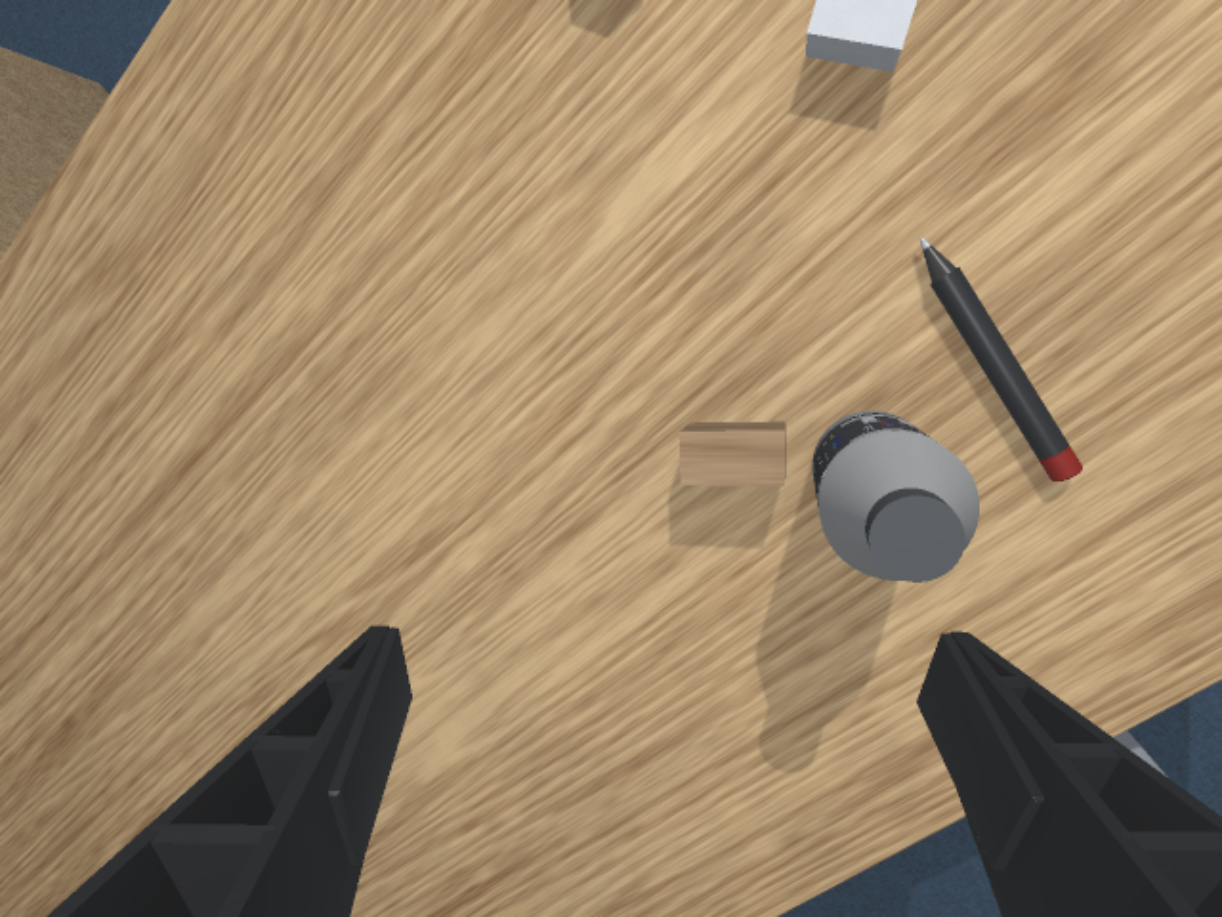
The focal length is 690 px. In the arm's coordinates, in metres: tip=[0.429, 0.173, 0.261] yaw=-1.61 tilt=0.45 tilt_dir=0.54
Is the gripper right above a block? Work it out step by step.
Block: pixel (732, 453)
Where the gripper would land: (753, 441)
Error right in the image ≈ -0.011 m
Error up in the image ≈ -0.007 m
Image right, in the arm's axes = (cos(yaw), sin(yaw)) = (cos(-1.61), sin(-1.61)) = (-0.039, -0.999)
Image up, in the arm's axes = (-sin(yaw), cos(yaw)) = (0.999, -0.039)
Move = error right · image right + error up · image up = -0.011 · (-0.039, -0.999) + (-0.007) · (0.999, -0.039) = (-0.007, 0.011) m
New position = tip + move = (0.429, 0.173) + (-0.007, 0.011) = (0.422, 0.184) m
Distance to move = √((-0.007)² + 0.011²) = 0.013 m
Lined up (within 0.02 m)? 0.013 < 0.02, so yes
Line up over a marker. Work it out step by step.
Marker: pixel (1001, 367)
Where the gripper would land: (753, 441)
Error right in the image ≈ 0.114 m
Error up in the image ≈ 0.037 m
Image right, in the arm's axes = (cos(yaw), sin(yaw)) = (cos(-1.61), sin(-1.61)) = (-0.039, -0.999)
Image up, in the arm's axes = (-sin(yaw), cos(yaw)) = (0.999, -0.039)
Move = error right · image right + error up · image up = 0.114 · (-0.039, -0.999) + 0.037 · (0.999, -0.039) = (0.033, -0.115) m
New position = tip + move = (0.429, 0.173) + (0.033, -0.115) = (0.462, 0.058) m
Distance to move = √(0.033² + (-0.115)²) = 0.120 m
Already lined up (within 0.02 m)? 0.120 ≥ 0.02, so no
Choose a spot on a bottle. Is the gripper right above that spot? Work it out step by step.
Bottle: pixel (892, 497)
Where the gripper would land: (753, 441)
Error right in the image ≈ 0.051 m
Error up in the image ≈ -0.004 m
Image right, in the arm's axes = (cos(yaw), sin(yaw)) = (cos(-1.61), sin(-1.61)) = (-0.039, -0.999)
Image up, in the arm's axes = (-sin(yaw), cos(yaw)) = (0.999, -0.039)
Move = error right · image right + error up · image up = 0.051 · (-0.039, -0.999) + (-0.004) · (0.999, -0.039) = (-0.006, -0.051) m
New position = tip + move = (0.429, 0.173) + (-0.006, -0.051) = (0.423, 0.122) m
Distance to move = √((-0.006)² + (-0.051)²) = 0.051 m
Lined up (within 0.02 m)? 0.051 ≥ 0.02, so no
